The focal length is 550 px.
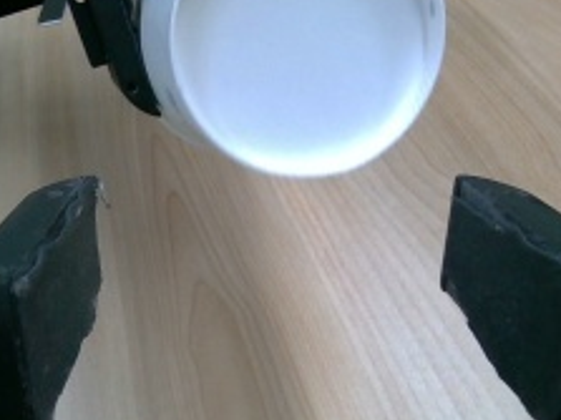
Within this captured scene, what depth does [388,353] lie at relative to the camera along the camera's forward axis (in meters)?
0.220

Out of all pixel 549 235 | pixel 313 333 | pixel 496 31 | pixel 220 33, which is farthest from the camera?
pixel 496 31

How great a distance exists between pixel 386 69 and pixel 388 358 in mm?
137

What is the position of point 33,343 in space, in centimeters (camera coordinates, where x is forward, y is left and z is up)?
(6.7, 3.1, -1.7)

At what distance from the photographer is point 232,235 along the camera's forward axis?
264 mm

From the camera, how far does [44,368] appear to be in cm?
7.0

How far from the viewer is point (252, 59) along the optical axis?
10.8cm

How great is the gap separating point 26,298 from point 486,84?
11.73 inches

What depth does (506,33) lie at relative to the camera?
339 millimetres

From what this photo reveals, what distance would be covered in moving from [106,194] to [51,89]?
0.120m

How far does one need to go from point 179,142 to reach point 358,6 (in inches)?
8.41

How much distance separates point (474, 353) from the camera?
0.218 m

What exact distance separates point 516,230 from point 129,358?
187mm

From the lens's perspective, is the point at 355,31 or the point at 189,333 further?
the point at 189,333

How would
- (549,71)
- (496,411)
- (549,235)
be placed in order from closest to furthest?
(549,235), (496,411), (549,71)

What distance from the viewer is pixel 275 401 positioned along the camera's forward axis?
0.213 m

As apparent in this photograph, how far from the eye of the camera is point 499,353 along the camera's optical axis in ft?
0.287

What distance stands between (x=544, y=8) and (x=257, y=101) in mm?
311

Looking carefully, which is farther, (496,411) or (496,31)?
(496,31)

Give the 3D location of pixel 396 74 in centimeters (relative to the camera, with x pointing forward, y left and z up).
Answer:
(11.5, -2.4, 2.8)

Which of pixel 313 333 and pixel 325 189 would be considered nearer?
pixel 313 333

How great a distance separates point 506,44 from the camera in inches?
13.13

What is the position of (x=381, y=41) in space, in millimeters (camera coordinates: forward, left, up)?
(113, -20, 35)
